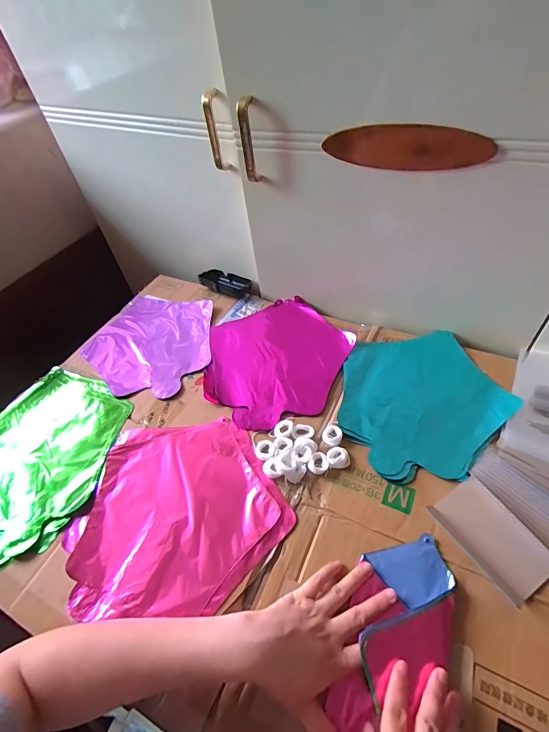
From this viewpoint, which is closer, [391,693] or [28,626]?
[391,693]

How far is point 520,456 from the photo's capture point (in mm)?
457

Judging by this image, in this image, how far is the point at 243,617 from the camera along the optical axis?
334mm

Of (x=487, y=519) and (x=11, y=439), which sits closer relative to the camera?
(x=487, y=519)

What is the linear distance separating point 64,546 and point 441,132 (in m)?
0.65

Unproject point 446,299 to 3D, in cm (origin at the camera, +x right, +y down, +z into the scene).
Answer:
(30.0, -11.5, 64.8)

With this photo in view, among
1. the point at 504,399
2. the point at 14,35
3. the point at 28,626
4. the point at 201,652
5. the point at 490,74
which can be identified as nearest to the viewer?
the point at 201,652

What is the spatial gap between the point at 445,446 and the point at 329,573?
0.22 meters

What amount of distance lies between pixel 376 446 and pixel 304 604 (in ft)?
0.67

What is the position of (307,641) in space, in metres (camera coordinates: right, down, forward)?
(0.029, 0.244, 0.329)

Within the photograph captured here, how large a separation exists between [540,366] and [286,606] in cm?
50.4

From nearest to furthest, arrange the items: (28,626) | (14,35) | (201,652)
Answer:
(201,652)
(28,626)
(14,35)

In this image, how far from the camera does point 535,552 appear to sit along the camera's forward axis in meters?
0.39

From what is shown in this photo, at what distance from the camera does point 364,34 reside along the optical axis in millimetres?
530

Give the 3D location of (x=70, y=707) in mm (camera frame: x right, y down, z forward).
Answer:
(-164, 274, 298)

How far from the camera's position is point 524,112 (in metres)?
0.60

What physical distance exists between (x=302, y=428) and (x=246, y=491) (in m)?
0.11

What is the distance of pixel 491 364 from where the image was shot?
1.838ft

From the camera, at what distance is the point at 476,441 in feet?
1.57

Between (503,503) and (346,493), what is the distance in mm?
177

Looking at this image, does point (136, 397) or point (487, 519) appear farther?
point (136, 397)

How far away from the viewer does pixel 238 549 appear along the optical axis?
1.383 ft

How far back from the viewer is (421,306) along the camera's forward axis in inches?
25.91
